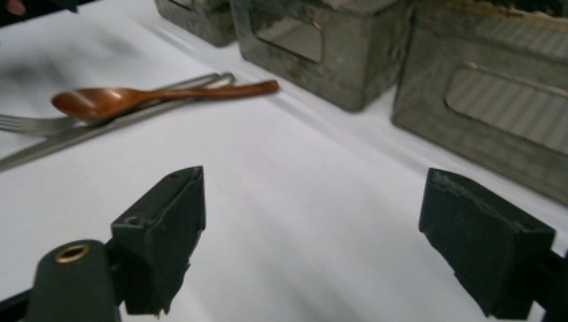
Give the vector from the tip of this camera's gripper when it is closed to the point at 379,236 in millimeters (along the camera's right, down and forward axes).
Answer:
(44, 35, 46)

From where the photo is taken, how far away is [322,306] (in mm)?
138

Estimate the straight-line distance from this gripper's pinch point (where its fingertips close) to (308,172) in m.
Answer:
0.081

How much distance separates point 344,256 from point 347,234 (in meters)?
0.014

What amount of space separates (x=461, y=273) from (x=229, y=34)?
0.314 meters

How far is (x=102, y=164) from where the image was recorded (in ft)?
0.707

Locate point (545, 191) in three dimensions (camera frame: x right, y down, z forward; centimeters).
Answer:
(14.8, 1.7, 16.3)

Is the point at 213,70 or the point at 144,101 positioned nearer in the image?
the point at 144,101

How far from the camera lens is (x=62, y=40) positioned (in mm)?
372

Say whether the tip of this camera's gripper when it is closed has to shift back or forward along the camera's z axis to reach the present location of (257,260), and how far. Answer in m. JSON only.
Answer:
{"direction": "forward", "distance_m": 0.043}

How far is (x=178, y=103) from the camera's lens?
0.831 ft

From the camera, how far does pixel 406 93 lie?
19.3 cm

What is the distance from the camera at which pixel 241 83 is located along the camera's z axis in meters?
0.271

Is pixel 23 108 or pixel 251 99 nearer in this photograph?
pixel 251 99

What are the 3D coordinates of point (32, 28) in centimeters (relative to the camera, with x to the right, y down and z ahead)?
(-35.3, -18.6, 40.8)

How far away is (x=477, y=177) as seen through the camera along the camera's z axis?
0.588 ft

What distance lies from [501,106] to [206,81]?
0.808 ft

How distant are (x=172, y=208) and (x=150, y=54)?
314 mm

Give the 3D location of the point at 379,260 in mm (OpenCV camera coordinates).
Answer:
(50, 52, 150)

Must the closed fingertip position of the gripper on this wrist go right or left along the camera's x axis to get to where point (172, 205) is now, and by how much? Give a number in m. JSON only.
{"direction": "left", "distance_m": 0.036}

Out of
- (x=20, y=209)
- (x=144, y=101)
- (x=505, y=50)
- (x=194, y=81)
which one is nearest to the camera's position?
(x=505, y=50)

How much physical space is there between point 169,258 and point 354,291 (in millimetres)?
103

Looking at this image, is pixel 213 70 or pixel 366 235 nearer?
pixel 366 235

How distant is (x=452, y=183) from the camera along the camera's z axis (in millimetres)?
83

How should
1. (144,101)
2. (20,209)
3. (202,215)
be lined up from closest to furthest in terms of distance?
(202,215) < (20,209) < (144,101)

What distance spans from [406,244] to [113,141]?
22.5 centimetres

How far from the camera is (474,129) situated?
0.173 metres
